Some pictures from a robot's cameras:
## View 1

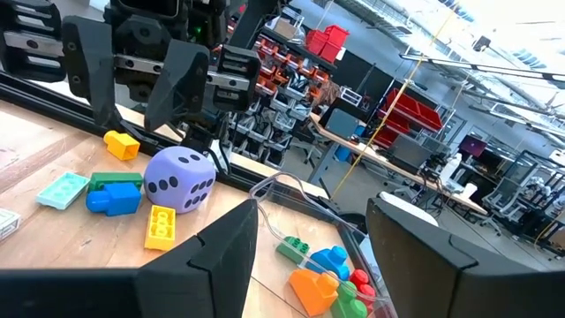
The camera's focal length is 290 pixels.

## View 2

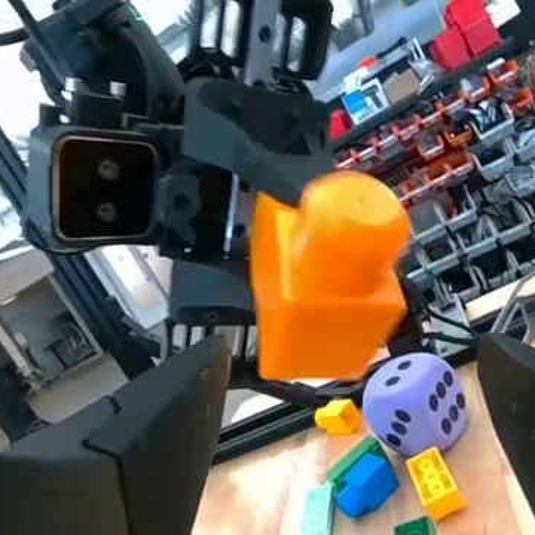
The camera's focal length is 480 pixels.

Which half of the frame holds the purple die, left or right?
Right
